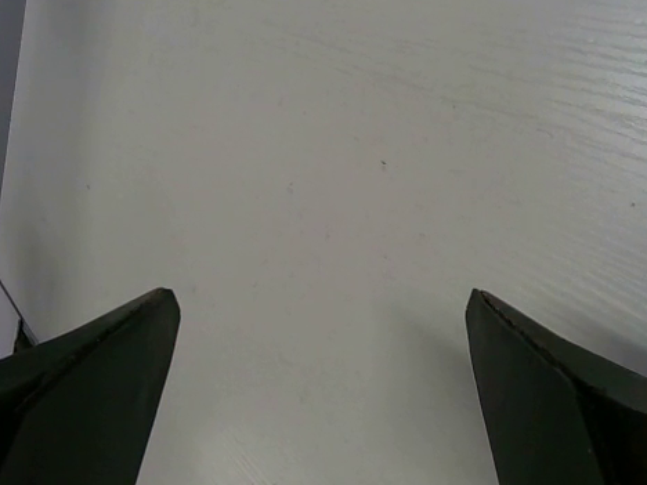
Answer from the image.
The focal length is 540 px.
How far does point <116, 279> lie from the point of view of this shot? I need it in centimeters. Answer in a sentence.
Answer:
I'd estimate 48.0 cm.
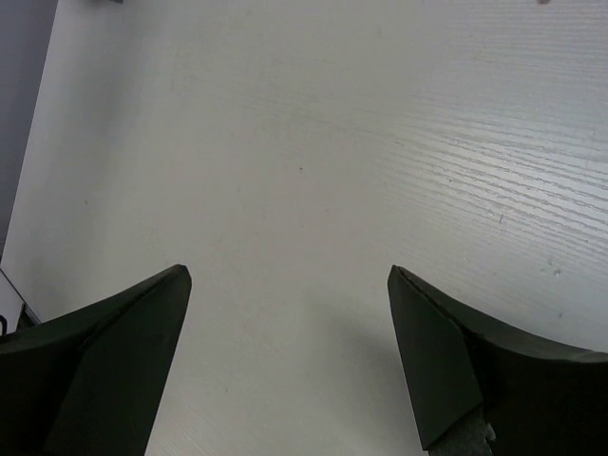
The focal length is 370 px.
How far does point <492, 45> lie from the point of view of this shot? I need it in centimeters. Answer in a sentence.
Answer:
I'd estimate 22.6 cm.
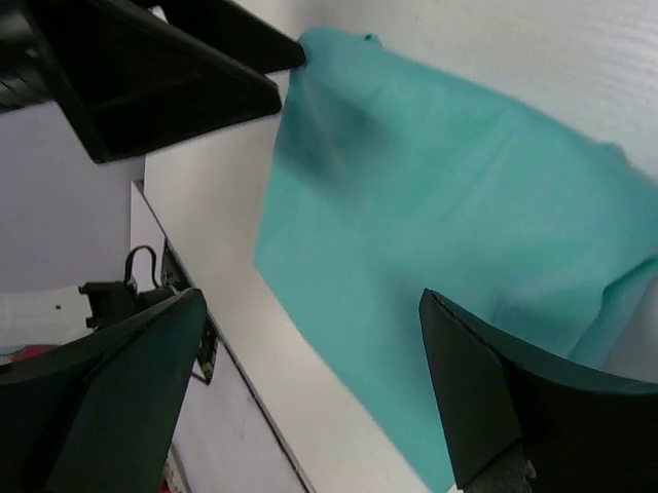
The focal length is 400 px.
How far does point <242, 167> lie from the point of view of this shot? I need it in centimeters. Answer in a sentence.
Answer:
I'd estimate 43.3 cm.
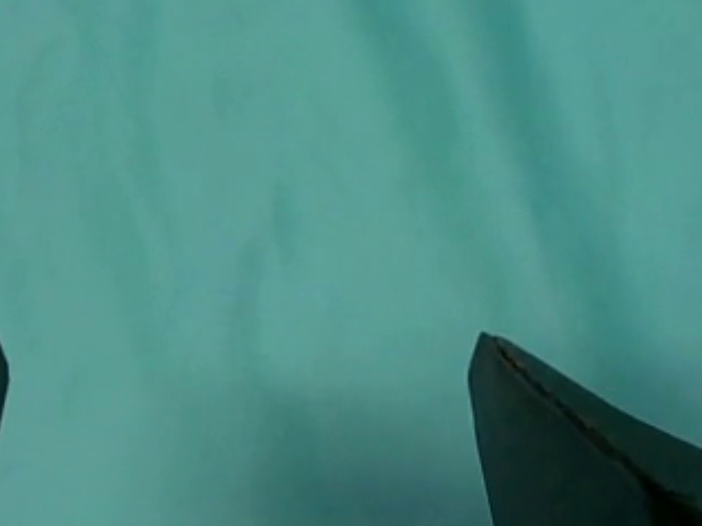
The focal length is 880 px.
How far does point <587, 179> lie from the point of view of this shot? I need it in centimeters. Answer in a sentence.
Answer:
I'd estimate 23.3 cm.
